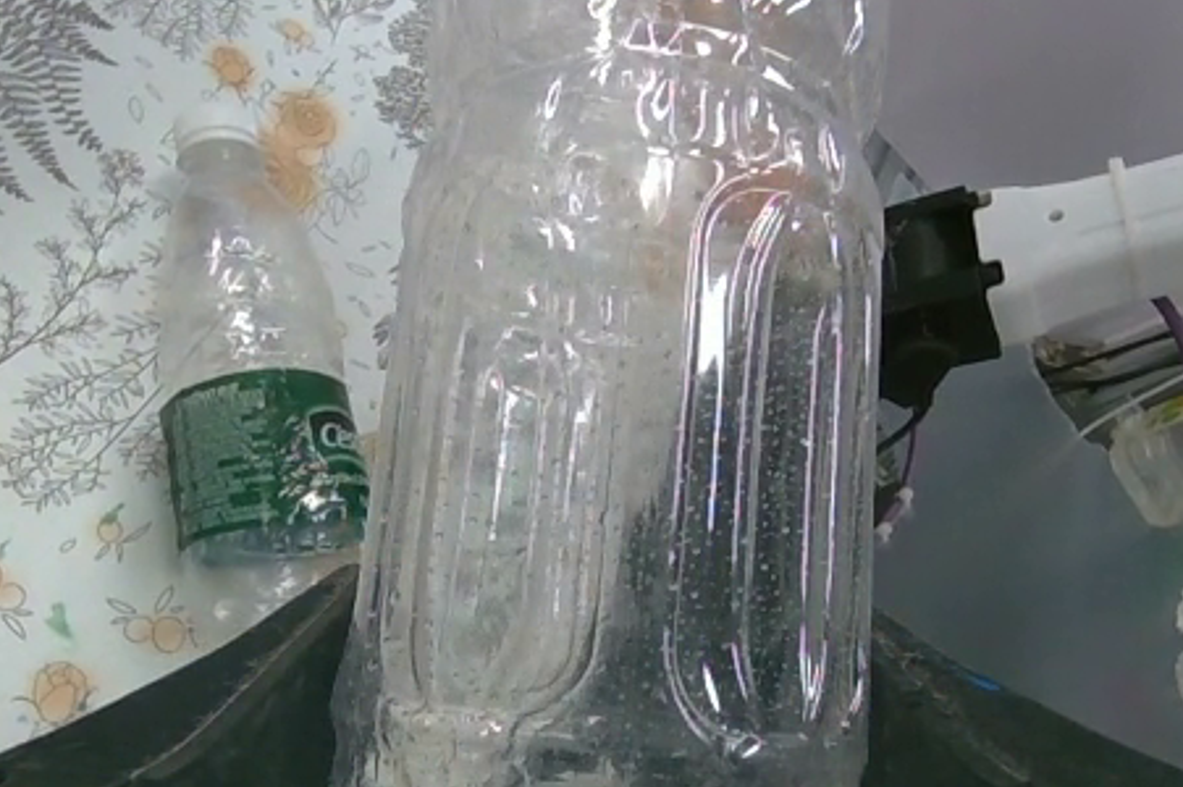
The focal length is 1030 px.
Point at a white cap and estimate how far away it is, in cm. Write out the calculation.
Position in the image: (211, 119)
Edge pixels: (173, 128), (249, 120)
Apparent span = sqrt((249 - 173)**2 + (128 - 120)**2) = 76 px
Real span ~ 2.9 cm
Distance = focal length * real span / apparent span = 1030 * 2.9 / 76 = 39.3 cm
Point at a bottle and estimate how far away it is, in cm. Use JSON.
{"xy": [601, 683], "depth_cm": 10.6}
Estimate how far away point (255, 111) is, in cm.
46.1
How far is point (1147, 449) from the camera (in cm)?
82.2
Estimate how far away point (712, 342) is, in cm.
11.2
